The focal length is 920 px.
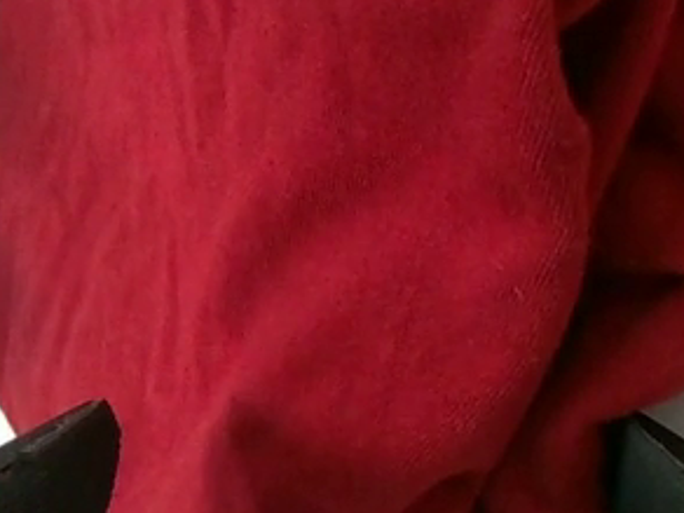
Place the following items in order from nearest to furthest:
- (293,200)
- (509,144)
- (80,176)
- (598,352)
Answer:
(509,144) < (598,352) < (293,200) < (80,176)

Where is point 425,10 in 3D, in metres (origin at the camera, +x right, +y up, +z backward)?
(0.010, 0.029, -0.111)

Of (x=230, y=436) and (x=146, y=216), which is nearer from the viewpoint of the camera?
(x=230, y=436)

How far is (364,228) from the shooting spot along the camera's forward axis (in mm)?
138

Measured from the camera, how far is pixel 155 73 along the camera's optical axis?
7.16 inches

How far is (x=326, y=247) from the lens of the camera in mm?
145

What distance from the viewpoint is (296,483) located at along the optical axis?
0.143 metres

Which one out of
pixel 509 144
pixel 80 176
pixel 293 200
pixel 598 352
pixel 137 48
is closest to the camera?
pixel 509 144

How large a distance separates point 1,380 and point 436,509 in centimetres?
17.7

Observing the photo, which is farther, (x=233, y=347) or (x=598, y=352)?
(x=233, y=347)

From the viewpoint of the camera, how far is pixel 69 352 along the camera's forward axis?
0.732ft

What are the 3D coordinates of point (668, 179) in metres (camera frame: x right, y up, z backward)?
(0.041, 0.010, -0.115)

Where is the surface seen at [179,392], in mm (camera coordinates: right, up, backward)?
(-32, -27, -183)

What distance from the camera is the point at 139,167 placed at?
19.4 cm

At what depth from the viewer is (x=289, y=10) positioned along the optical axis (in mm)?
138

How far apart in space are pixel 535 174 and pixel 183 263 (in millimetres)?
93

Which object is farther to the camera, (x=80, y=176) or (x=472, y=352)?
(x=80, y=176)

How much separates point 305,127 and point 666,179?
5.5cm

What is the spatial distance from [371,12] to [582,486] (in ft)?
0.249

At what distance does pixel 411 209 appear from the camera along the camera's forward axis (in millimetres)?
130

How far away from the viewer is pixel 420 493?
13.4 centimetres

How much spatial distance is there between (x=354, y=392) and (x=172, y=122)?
71 millimetres

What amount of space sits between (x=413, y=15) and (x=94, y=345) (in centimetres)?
12.9
